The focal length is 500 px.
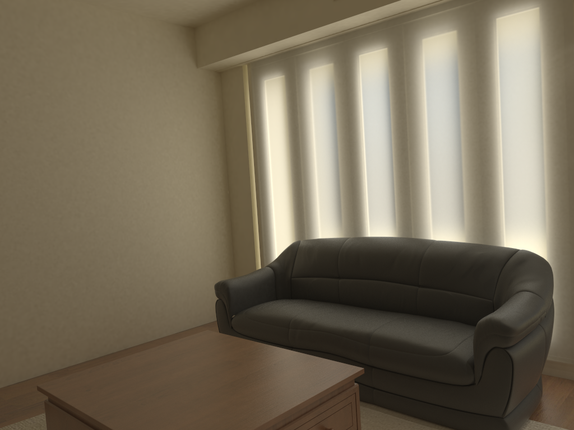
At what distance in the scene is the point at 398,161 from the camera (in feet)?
12.8

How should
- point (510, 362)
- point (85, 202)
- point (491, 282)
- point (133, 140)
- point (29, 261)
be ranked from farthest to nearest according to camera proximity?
1. point (133, 140)
2. point (85, 202)
3. point (29, 261)
4. point (491, 282)
5. point (510, 362)

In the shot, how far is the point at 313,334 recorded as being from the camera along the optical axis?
326 cm

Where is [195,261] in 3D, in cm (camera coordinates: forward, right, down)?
(500, -92, 47)

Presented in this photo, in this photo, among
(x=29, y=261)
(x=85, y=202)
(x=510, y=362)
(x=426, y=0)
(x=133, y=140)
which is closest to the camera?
(x=510, y=362)

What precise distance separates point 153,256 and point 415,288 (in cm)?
247

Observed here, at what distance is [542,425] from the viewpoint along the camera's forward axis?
266cm

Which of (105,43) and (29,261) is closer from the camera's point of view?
(29,261)

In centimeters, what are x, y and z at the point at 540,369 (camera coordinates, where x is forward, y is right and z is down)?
(278, 142, 87)

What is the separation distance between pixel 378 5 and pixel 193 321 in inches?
131

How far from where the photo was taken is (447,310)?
3.24 m

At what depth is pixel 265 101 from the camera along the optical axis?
4.82m

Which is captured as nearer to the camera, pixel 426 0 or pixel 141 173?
pixel 426 0

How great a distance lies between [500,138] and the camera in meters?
3.35

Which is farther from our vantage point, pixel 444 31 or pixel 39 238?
pixel 39 238

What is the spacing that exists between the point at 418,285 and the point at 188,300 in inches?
96.7

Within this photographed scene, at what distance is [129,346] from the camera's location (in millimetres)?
4466

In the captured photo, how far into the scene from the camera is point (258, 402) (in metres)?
2.06

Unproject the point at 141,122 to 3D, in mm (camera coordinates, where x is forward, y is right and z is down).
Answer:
(4569, -1337, -853)

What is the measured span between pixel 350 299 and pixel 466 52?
196 cm

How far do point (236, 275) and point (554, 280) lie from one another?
3138mm

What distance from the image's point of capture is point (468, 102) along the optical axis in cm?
348

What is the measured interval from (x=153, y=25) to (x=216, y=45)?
608mm
